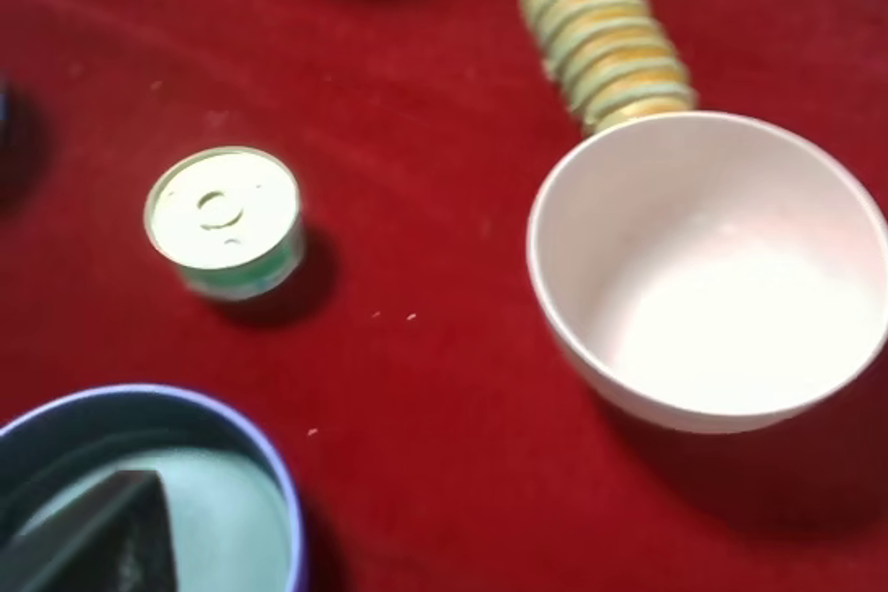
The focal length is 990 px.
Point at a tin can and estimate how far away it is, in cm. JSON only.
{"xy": [221, 211], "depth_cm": 44.6}
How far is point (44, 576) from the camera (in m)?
0.08
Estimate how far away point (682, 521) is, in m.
0.41
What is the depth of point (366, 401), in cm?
43.4
